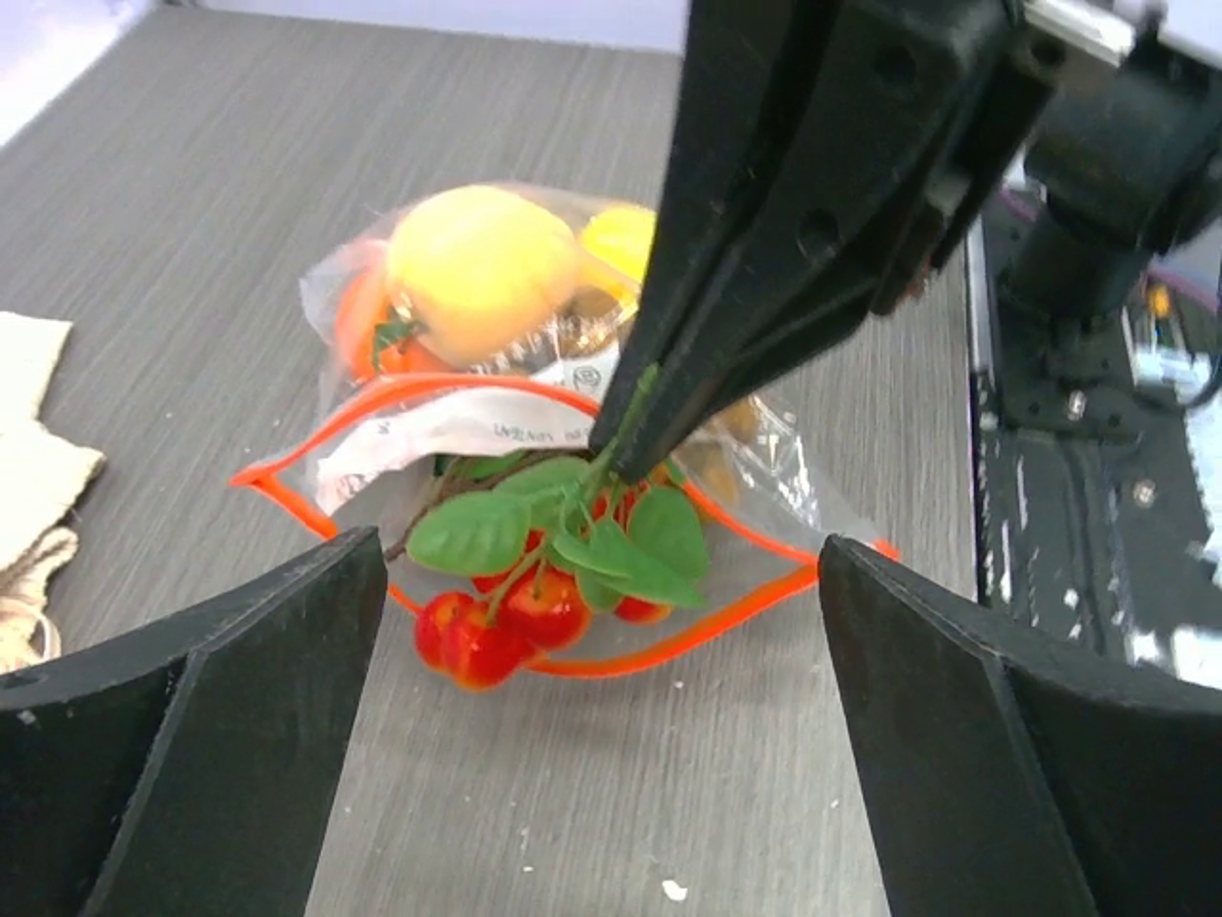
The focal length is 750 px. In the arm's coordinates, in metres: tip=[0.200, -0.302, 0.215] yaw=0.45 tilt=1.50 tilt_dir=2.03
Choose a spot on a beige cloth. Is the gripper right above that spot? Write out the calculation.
Beige cloth: at (48, 472)
Going straight down, the gripper lands at: (627, 778)
Error right in the picture ~ -0.293 m
Error up in the picture ~ 0.139 m
Picture right, in the arm's axes = (cos(yaw), sin(yaw)) = (cos(0.45), sin(0.45)) = (0.900, 0.435)
Picture up, in the arm's axes = (-sin(yaw), cos(yaw)) = (-0.435, 0.900)
Move = error right * picture right + error up * picture up = -0.293 * (0.900, 0.435) + 0.139 * (-0.435, 0.900) = (-0.324, -0.002) m
Goal = tip + move = (0.200, -0.302) + (-0.324, -0.002) = (-0.124, -0.304) m
Length of the move = sqrt((-0.324)**2 + (-0.002)**2) = 0.324 m
Lined up (within 0.02 m)? 0.324 >= 0.02, so no
